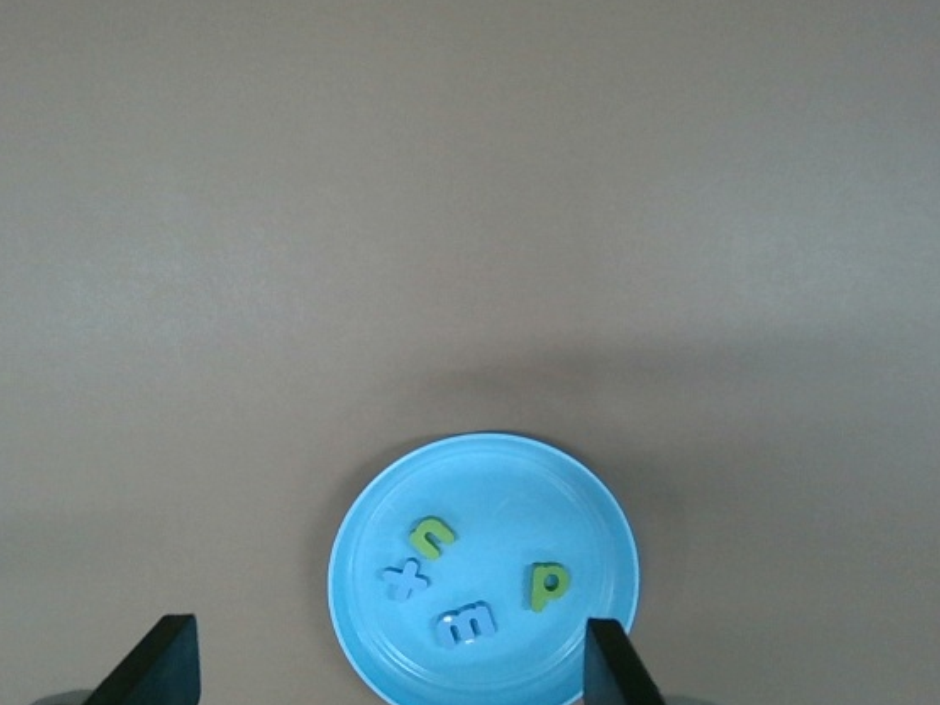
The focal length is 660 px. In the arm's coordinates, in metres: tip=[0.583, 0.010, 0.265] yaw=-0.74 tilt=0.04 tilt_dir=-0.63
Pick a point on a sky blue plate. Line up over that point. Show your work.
Sky blue plate: pixel (481, 548)
Going straight down, the gripper lands at: (400, 473)
Error right in the picture: about 0.052 m
Error up in the picture: about -0.055 m
Picture right, in the arm's axes = (cos(yaw), sin(yaw)) = (cos(-0.74), sin(-0.74)) = (0.738, -0.674)
Picture up, in the arm's axes = (-sin(yaw), cos(yaw)) = (0.674, 0.738)
Move = error right * picture right + error up * picture up = 0.052 * (0.738, -0.674) + (-0.055) * (0.674, 0.738) = (0.001, -0.076) m
Goal = tip + move = (0.583, 0.010) + (0.001, -0.076) = (0.584, -0.066) m
Distance to move = sqrt(0.001^2 + (-0.076)^2) = 0.076 m
Lined up before the move (within 0.02 m)? 0.076 >= 0.02, so no
